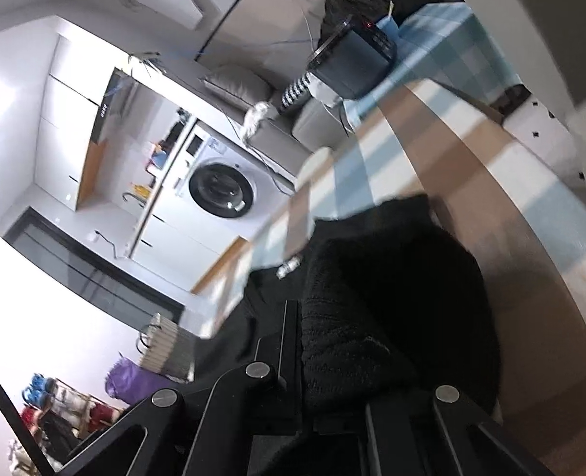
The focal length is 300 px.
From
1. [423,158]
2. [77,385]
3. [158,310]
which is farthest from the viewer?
[158,310]

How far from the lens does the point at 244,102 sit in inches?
71.37

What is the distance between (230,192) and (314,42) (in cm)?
129.2

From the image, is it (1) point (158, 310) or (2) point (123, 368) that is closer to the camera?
(2) point (123, 368)

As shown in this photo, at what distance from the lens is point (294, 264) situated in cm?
44.4

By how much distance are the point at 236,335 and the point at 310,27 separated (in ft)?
7.117

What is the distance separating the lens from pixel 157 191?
2238mm

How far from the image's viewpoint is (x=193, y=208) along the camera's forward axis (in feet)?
7.605

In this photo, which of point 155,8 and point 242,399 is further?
point 155,8

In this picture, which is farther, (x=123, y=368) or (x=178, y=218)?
(x=178, y=218)

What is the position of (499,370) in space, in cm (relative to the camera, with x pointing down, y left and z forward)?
(8.1, -12.5, 13.4)

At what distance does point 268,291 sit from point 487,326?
0.353 m

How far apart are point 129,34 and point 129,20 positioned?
0.331 m

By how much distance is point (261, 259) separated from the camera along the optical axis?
22.75 inches

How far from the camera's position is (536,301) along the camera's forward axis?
13.6 cm

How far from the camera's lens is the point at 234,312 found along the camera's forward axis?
523 mm

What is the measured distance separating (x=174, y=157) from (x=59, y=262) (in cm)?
170.6

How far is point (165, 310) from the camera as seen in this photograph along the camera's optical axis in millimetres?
2887

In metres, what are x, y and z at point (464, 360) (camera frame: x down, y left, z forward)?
(0.070, -0.097, 0.137)

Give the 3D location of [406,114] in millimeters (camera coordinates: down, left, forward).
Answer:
(-190, -173, 403)

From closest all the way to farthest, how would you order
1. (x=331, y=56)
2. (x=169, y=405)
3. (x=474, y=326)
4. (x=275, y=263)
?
1. (x=169, y=405)
2. (x=474, y=326)
3. (x=275, y=263)
4. (x=331, y=56)

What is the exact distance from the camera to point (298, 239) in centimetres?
49.3

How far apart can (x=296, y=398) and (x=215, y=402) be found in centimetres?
2.3
